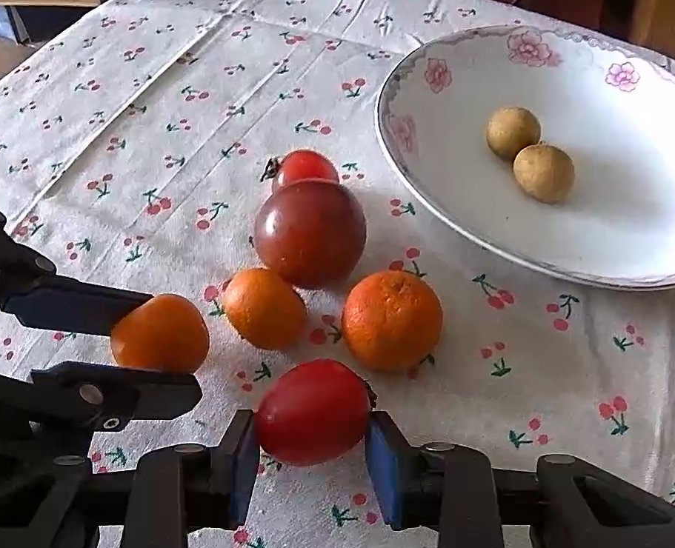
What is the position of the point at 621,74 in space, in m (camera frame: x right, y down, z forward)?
(0.161, -0.113, 0.267)

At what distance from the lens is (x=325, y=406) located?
136mm

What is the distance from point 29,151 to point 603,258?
0.997 feet

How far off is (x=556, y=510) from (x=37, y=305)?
0.511 ft

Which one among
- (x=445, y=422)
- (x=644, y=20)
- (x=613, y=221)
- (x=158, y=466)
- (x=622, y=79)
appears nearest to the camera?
(x=158, y=466)

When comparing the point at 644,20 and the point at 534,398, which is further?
the point at 644,20

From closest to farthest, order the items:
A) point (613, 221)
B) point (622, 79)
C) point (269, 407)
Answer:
point (269, 407), point (613, 221), point (622, 79)

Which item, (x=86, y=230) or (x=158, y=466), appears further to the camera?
(x=86, y=230)

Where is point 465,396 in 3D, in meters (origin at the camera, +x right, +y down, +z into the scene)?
(0.045, 0.043, 0.187)

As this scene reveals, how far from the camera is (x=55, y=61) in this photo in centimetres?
33.9

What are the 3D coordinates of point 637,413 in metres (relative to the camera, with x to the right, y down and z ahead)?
(0.111, 0.050, 0.176)

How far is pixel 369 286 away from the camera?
18.7cm

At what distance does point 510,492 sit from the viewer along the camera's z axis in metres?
0.085

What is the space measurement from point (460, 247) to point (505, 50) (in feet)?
0.440

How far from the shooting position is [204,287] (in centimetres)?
22.0

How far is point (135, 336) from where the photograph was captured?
17.0 centimetres

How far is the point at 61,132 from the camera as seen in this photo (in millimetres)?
287

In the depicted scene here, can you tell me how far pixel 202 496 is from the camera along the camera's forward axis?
0.294ft

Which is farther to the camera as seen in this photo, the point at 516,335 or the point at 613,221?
the point at 613,221

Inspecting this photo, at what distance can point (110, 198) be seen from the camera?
0.833 ft

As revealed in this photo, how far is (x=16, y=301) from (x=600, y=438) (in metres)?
0.200

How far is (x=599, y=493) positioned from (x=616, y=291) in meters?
0.154

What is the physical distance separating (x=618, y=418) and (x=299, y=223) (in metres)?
0.136
